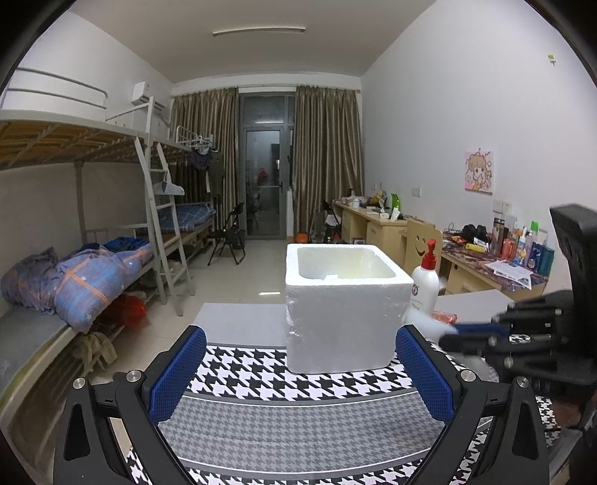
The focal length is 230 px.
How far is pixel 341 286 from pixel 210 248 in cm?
348.2

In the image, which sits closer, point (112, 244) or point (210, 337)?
point (210, 337)

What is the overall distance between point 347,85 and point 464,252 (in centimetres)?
362.8

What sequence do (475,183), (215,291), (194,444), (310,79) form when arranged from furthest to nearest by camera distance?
(310,79)
(215,291)
(475,183)
(194,444)

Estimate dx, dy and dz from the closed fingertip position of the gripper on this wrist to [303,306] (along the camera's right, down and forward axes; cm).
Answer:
(0.5, 2.2, 15.1)

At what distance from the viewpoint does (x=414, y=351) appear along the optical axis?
0.288ft

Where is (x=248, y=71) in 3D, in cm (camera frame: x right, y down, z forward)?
(-87.4, -320.3, 286.3)

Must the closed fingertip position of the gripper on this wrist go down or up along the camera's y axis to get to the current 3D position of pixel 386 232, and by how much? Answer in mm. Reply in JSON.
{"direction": "up", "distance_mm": 259}

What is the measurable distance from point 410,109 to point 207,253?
130.15 inches

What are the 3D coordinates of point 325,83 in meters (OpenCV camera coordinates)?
(0.439, -3.009, 3.039)

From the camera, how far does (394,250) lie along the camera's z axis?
1.829 metres

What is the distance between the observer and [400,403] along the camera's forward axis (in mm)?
258

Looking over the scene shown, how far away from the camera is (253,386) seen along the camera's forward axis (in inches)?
11.75

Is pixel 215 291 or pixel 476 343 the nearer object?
pixel 476 343

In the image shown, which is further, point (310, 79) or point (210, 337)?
point (310, 79)

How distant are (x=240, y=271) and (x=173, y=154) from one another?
1.738m

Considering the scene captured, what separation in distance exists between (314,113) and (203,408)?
3964 millimetres

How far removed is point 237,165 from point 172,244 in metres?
2.107

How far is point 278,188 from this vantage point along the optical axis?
3750 mm

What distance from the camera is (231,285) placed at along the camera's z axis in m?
2.298

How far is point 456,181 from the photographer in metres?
1.459

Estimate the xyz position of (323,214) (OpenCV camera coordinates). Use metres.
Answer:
(0.352, -0.674, 3.368)

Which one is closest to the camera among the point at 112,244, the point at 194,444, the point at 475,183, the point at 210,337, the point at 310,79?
the point at 194,444

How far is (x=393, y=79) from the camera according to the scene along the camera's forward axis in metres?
2.051

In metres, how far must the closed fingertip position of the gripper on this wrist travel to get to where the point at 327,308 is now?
0.159

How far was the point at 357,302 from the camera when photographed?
0.283m

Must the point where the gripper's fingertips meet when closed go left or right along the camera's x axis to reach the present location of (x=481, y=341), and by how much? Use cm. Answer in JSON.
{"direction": "right", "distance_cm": 13.2}
